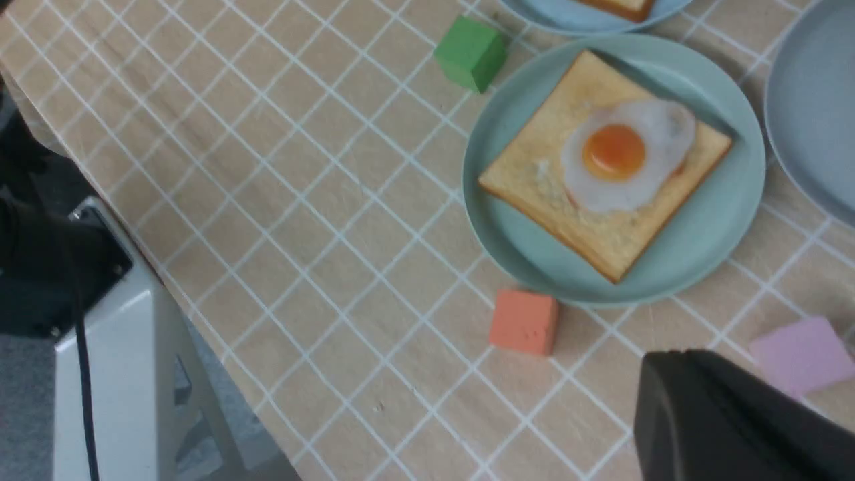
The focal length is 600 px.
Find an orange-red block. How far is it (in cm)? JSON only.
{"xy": [526, 309], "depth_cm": 36.7}
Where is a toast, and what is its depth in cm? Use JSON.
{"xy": [610, 236], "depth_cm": 38.0}
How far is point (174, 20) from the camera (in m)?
0.563
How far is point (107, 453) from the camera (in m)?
0.496
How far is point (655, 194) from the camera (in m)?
0.376
